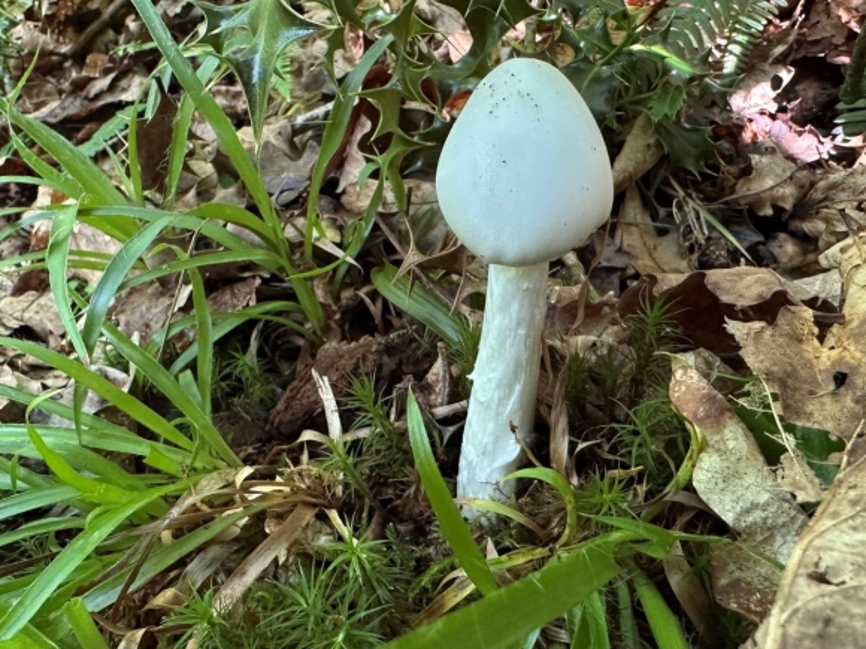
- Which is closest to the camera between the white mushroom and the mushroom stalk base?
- the white mushroom
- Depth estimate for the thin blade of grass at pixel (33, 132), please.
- approximately 29.9 centimeters
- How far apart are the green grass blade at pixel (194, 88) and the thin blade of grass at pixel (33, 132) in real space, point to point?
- approximately 5.0 centimeters
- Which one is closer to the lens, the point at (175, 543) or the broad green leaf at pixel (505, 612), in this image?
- the broad green leaf at pixel (505, 612)
